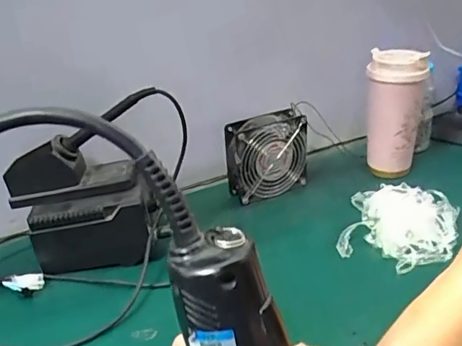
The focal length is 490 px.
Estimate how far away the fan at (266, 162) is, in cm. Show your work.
Edge pixels: (266, 113), (266, 198)
True size ≈ 12.9 cm
Apparent size = 198 - 113 = 85 px
Depth = focal length × true size / apparent size = 490 × 12.9 / 85 = 74.4 cm
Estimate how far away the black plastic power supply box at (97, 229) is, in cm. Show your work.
Edge pixels: (32, 244), (152, 219)
True size ≈ 15.4 cm
Apparent size = √((152 - 32)² + (244 - 219)²) = 123 px
Depth = focal length × true size / apparent size = 490 × 15.4 / 123 = 61.3 cm
